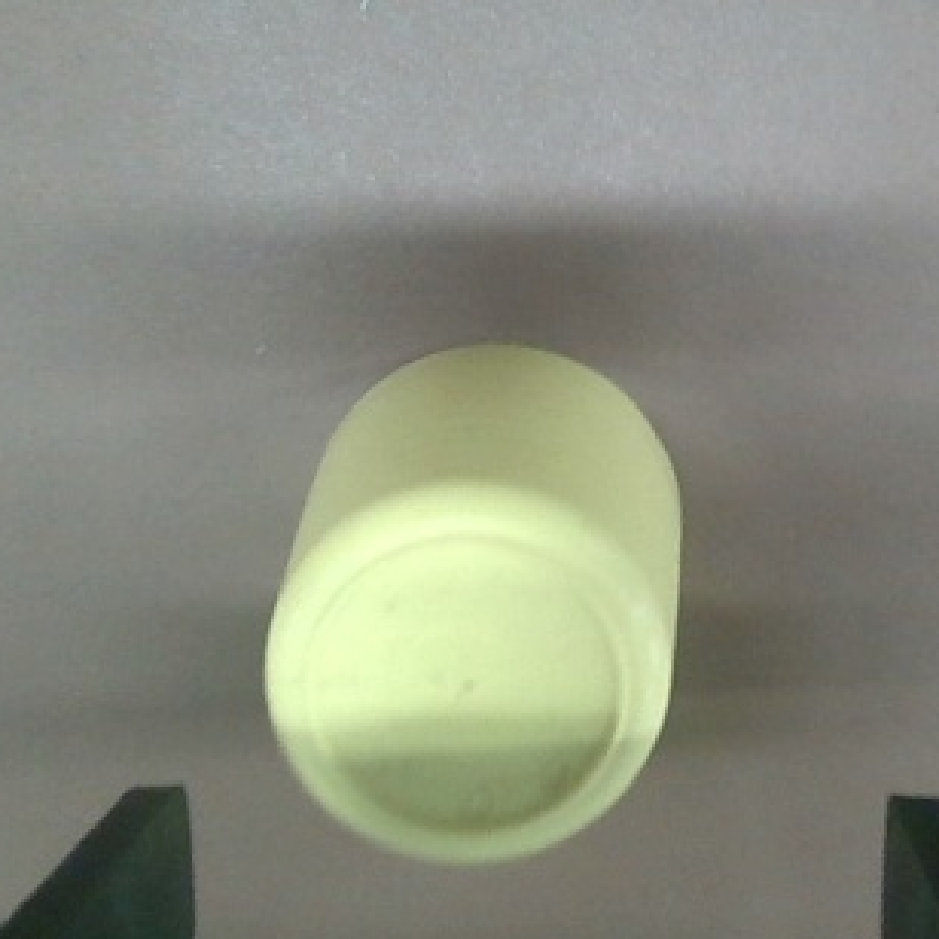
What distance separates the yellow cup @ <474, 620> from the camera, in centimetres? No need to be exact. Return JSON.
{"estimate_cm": 16}

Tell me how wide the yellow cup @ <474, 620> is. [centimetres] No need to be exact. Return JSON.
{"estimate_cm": 5}

